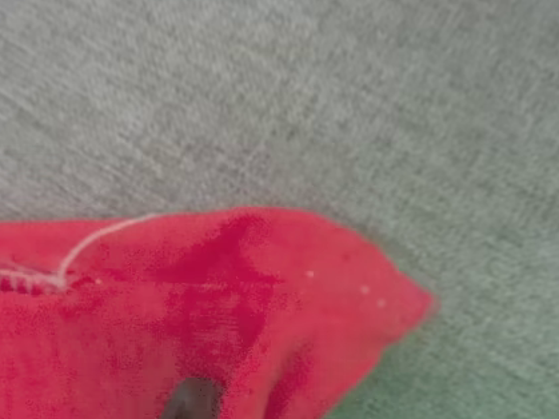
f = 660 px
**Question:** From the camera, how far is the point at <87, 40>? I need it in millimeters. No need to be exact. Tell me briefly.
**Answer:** About 111 mm from the camera.

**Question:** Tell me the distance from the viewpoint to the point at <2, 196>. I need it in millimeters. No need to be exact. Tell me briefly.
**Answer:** It's 103 mm away.

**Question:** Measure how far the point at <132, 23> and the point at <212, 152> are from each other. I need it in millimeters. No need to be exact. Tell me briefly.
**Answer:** Around 27 mm, point to point.

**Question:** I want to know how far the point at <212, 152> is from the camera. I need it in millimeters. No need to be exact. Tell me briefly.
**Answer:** Looks like 107 mm.

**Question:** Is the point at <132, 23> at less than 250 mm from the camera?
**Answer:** Yes

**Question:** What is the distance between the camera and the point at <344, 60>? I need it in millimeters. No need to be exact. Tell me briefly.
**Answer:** Depth: 113 mm.

